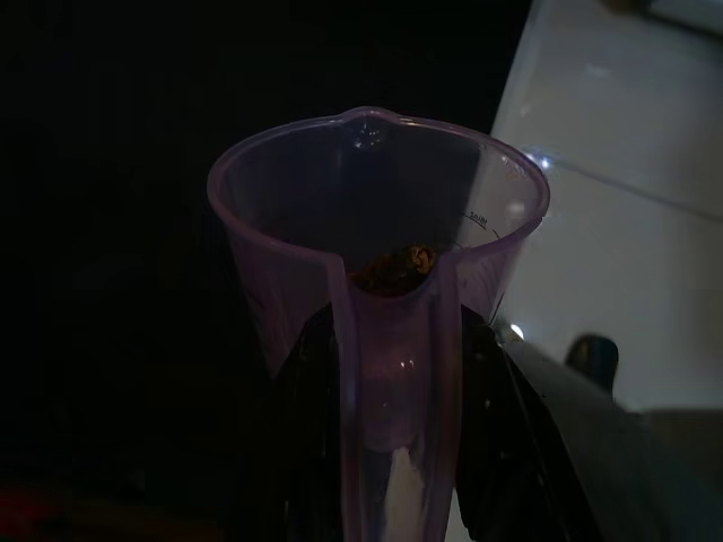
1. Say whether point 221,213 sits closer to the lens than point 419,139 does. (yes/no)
Yes.
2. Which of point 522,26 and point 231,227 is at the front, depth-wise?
point 231,227
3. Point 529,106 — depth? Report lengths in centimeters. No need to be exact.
63
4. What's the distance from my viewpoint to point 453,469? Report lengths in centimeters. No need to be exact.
8
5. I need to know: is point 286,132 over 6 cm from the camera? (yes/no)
Yes.
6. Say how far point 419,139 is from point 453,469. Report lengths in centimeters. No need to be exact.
11
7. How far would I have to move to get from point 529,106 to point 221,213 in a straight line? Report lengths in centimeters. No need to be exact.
62
